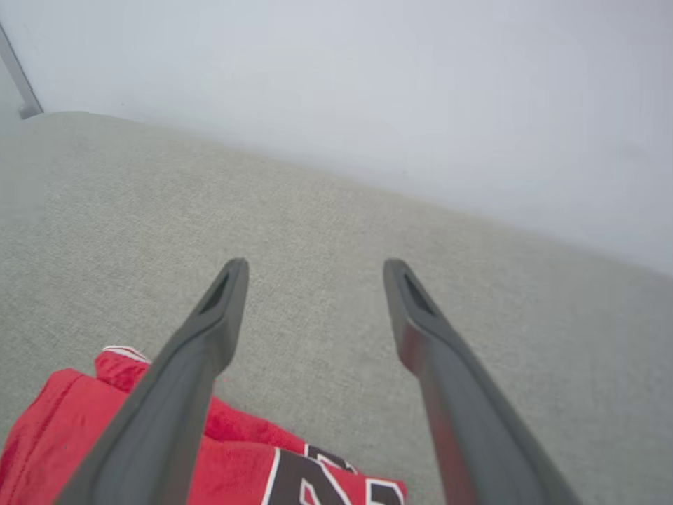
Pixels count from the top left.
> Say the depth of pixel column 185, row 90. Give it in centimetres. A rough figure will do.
Somewhere near 64 cm.
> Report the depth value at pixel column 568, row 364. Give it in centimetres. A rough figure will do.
It's about 28 cm away.
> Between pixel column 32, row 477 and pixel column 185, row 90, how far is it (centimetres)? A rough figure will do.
Approximately 66 cm.
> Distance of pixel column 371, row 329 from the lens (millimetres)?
Depth: 284 mm.
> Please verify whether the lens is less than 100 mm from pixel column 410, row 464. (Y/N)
N
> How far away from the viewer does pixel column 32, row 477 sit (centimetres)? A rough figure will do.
The camera is 16 cm from pixel column 32, row 477.
